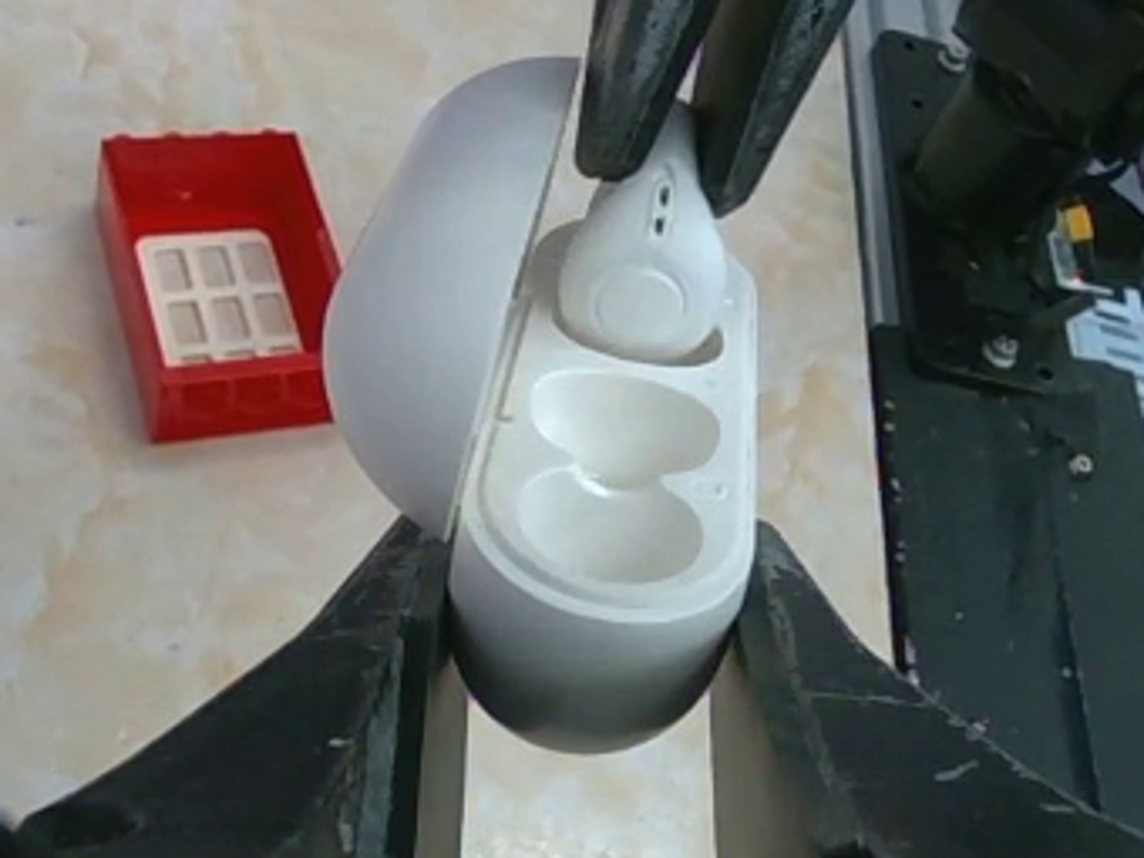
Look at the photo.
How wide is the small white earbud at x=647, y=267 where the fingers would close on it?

around 1.3 centimetres

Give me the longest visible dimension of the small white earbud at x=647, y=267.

around 2.4 centimetres

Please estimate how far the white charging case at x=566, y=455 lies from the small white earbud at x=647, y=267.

around 2.3 centimetres

